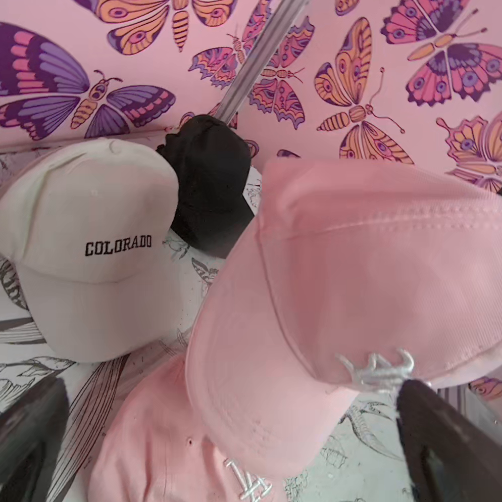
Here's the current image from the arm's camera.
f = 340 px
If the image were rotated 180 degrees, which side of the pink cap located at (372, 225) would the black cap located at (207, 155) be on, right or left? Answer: Right.
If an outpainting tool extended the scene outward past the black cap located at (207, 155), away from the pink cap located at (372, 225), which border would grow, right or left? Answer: Left.
